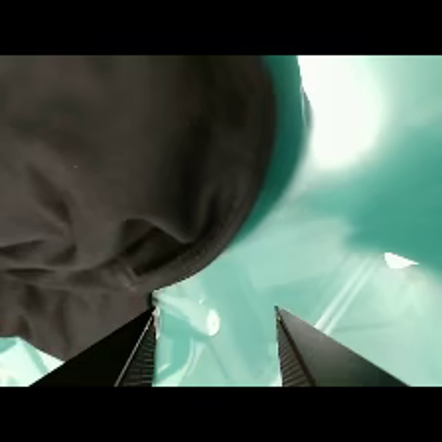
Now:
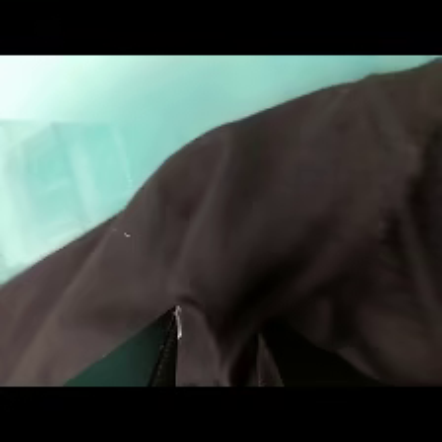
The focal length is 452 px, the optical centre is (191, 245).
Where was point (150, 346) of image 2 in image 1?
on the gripper
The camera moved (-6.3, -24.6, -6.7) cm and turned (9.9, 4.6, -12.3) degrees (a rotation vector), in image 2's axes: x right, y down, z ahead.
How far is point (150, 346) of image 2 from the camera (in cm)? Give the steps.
In image 1: it moves with the camera, so can't triangulate
Estimated depth: about 12.9 cm
